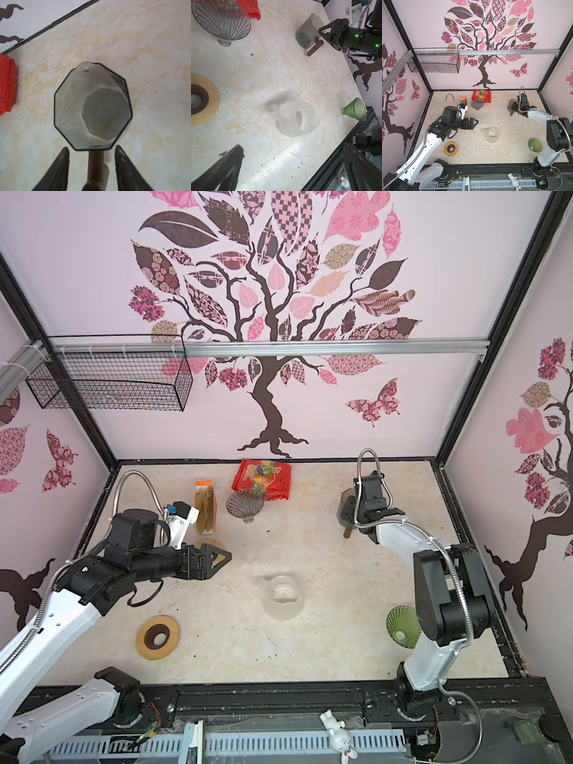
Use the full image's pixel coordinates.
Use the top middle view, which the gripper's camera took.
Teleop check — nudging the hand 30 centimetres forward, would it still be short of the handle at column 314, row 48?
Yes.

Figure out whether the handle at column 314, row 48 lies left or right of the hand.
Right.

